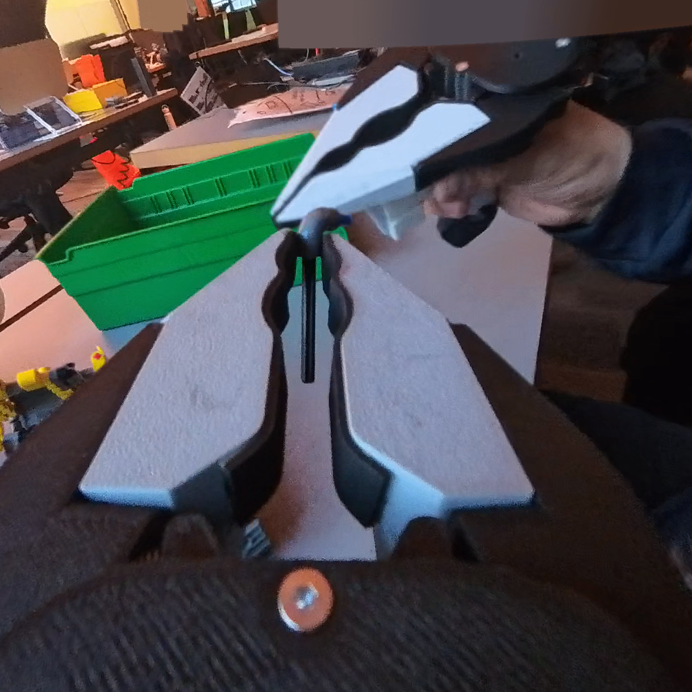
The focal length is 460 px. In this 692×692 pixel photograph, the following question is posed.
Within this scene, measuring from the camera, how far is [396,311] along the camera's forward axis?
0.327 feet

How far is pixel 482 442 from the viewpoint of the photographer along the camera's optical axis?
7.6cm

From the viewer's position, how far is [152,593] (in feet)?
0.17

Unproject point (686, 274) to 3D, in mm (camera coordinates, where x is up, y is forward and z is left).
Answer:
(46, 283, -198)

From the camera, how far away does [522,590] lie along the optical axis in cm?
5.7

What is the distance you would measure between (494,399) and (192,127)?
1.00 metres

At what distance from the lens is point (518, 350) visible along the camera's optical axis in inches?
13.13

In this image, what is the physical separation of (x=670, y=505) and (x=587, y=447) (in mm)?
268

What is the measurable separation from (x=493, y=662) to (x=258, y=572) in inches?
0.99

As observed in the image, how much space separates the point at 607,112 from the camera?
3.697 feet

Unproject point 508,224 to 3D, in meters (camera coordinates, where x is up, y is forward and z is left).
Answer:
(0.130, 0.466, -0.163)

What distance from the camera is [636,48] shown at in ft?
4.06

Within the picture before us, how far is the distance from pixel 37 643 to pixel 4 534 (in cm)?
1.8

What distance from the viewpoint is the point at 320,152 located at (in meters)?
0.20

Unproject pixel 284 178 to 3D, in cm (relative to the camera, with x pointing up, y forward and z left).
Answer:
(22.7, 57.3, 8.3)

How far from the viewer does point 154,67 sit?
321.2 cm
